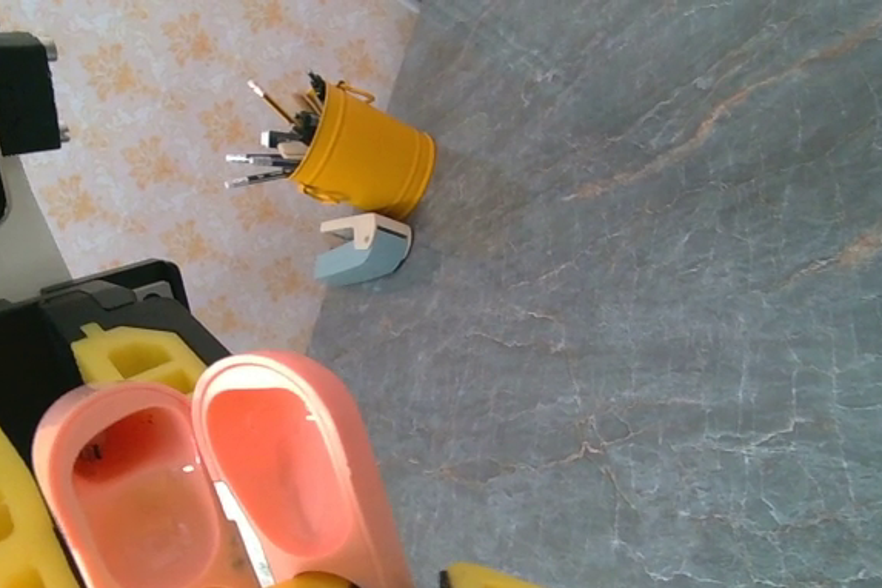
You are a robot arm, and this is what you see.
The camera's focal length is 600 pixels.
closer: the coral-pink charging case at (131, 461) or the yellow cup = the coral-pink charging case
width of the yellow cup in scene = 11.3 cm
